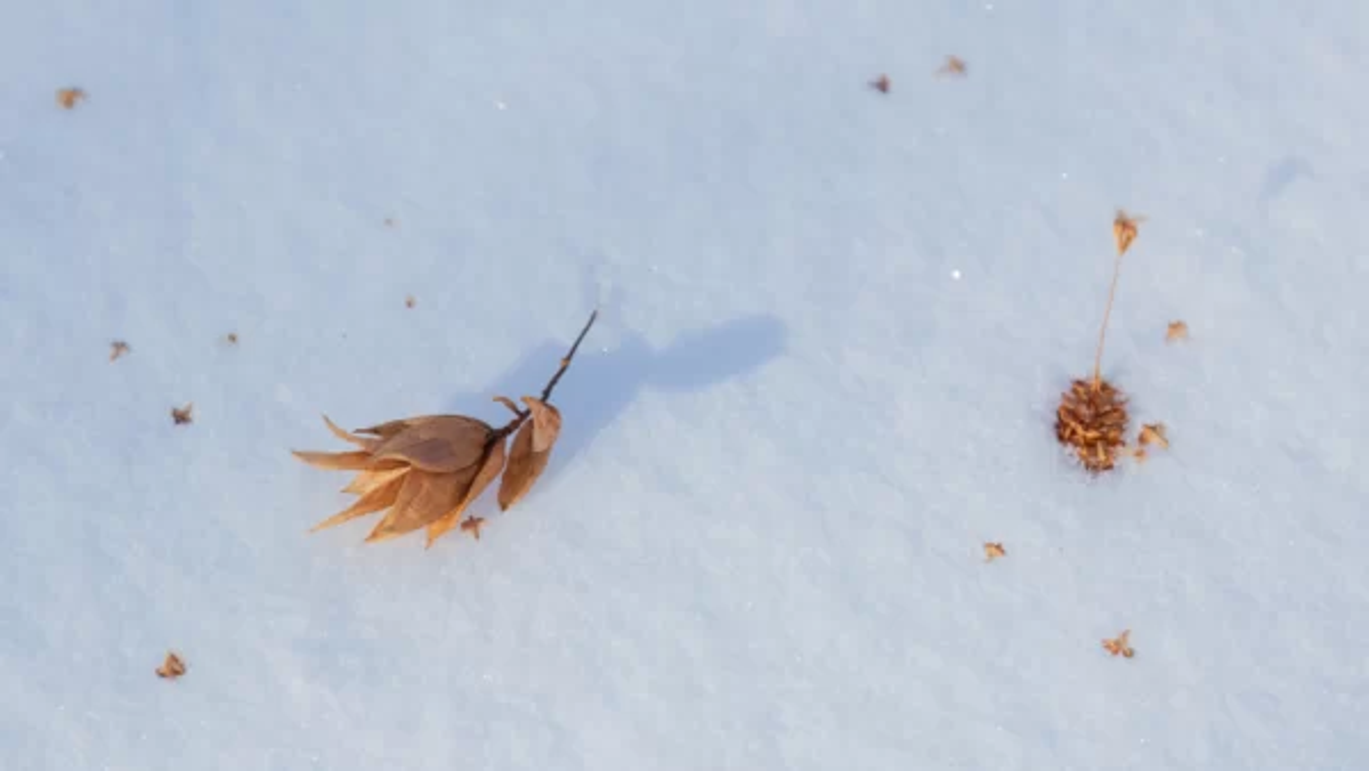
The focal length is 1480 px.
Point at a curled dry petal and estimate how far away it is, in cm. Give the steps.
Location: (436, 443)
Edges: (375, 450), (489, 436)
Size in pixels = √((489 − 375)² + (450 − 436)²) = 115 px
True size ≈ 1.8 cm
Distance = focal length × true size ÷ size in pixels = 1480 × 1.8 ÷ 115 = 23.2 cm
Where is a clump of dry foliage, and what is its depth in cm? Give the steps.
Location: (443, 464)
Edges: (313, 528), (560, 423)
Size in pixels = √((560 − 313)² + (528 − 423)²) = 268 px
True size ≈ 4.2 cm
Distance = focal length × true size ÷ size in pixels = 1480 × 4.2 ÷ 268 = 23.2 cm
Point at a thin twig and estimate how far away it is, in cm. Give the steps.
Location: (1105, 318)
Edges: (1094, 388), (1119, 254)
Size in pixels = √((1119 − 1094)² + (388 − 254)²) = 136 px
True size ≈ 2.3 cm
Distance = focal length × true size ÷ size in pixels = 1480 × 2.3 ÷ 136 = 25.0 cm
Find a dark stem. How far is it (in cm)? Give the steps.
Location: (546, 391)
Edges: (491, 443), (596, 309)
Size in pixels = √((596 − 491)² + (443 − 309)²) = 170 px
True size ≈ 2.8 cm
Distance = focal length × true size ÷ size in pixels = 1480 × 2.8 ÷ 170 = 24.4 cm
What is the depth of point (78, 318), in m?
0.249
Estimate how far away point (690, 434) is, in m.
0.247
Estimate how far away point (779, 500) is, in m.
0.245
